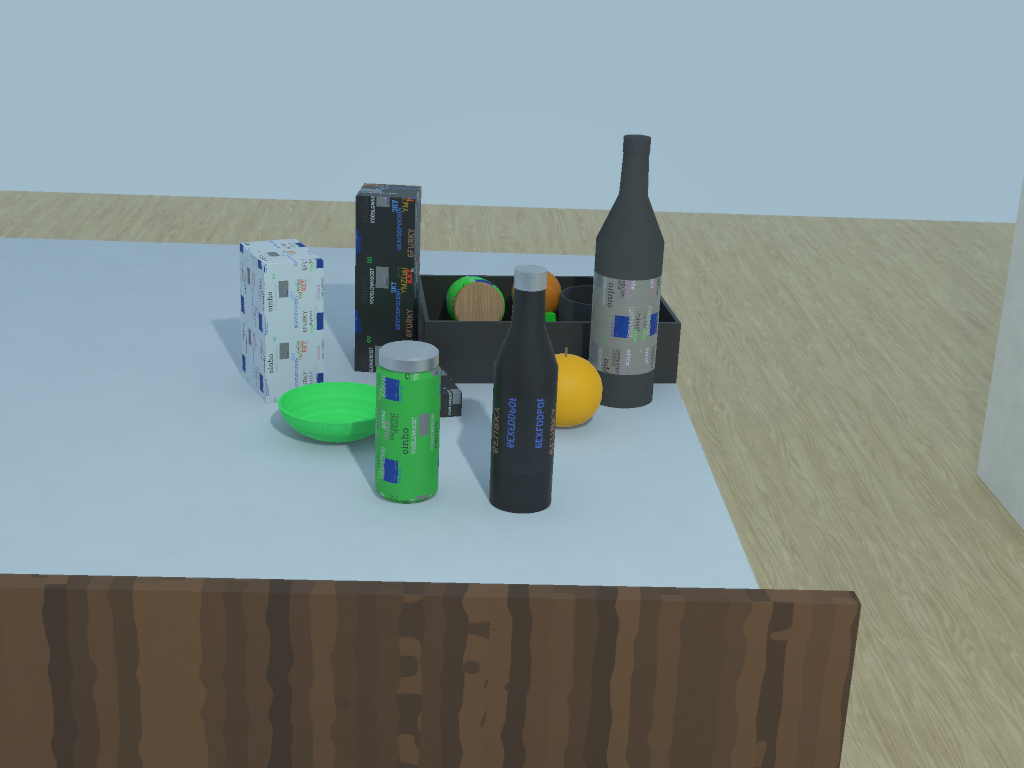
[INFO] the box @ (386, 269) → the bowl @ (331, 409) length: 0.2 meters
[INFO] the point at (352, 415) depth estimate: 1.6 meters
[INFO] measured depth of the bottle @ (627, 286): 1.7 meters
